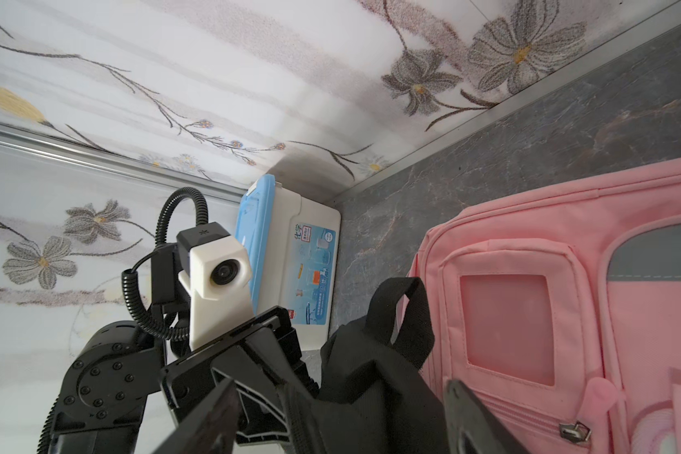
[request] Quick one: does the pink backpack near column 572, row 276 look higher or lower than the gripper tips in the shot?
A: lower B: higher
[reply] B: higher
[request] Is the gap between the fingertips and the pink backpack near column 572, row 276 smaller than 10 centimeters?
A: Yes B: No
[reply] B: No
